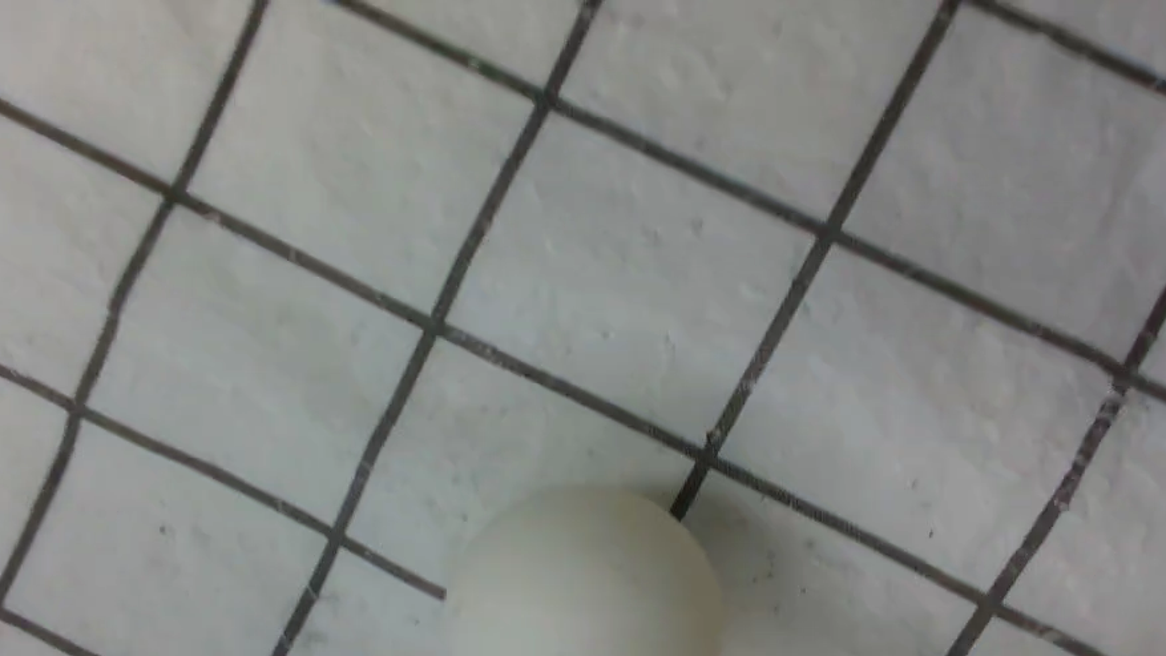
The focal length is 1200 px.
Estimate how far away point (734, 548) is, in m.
0.198
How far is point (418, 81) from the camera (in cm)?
20.0
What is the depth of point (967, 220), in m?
0.190
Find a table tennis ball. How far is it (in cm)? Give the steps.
Pixel: (583, 600)
Opposite edges: (447, 623), (721, 623)
Span in pixels = 721 − 447 = 274 px
Real span ≈ 4.0 cm
Distance = focal length × real span / span in pixels = 1200 × 4.0 / 274 = 17.5 cm
